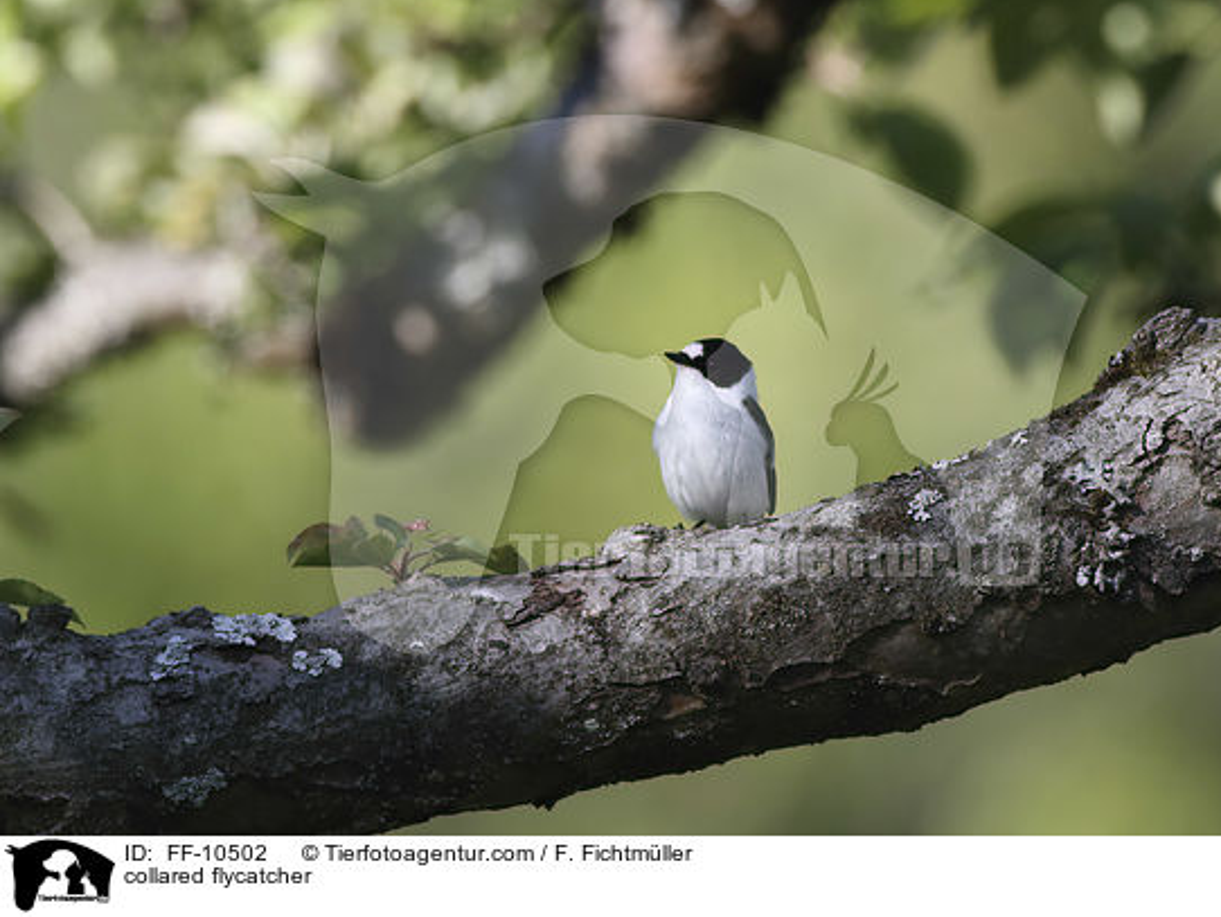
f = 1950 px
Comparing how far the green leaf at (341, 546) and the blurred leaf at (920, 149) are from the camera, the farther is the blurred leaf.
The camera is separated from point (1174, 472) by 755 mm.
Point (760, 334) lies at roughly 885 mm from the camera.
The image puts point (807, 659) at a depth of 767 mm.
The camera is separated from point (602, 463) by 885 mm.
The direct distance between the blurred leaf at (920, 149) and the green leaf at (341, 546) works out to 425 mm.
The vector from point (760, 334) to point (807, 659) has a length of 178 mm.
